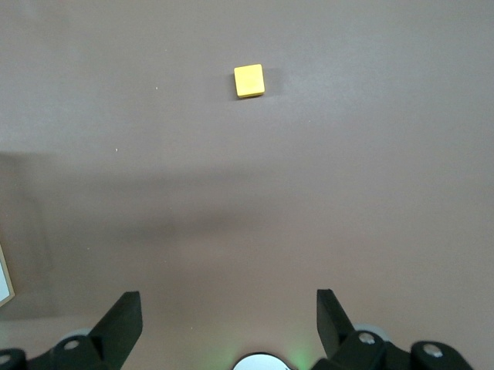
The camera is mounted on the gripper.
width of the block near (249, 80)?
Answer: 51 mm
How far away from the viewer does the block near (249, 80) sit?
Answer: 543 mm
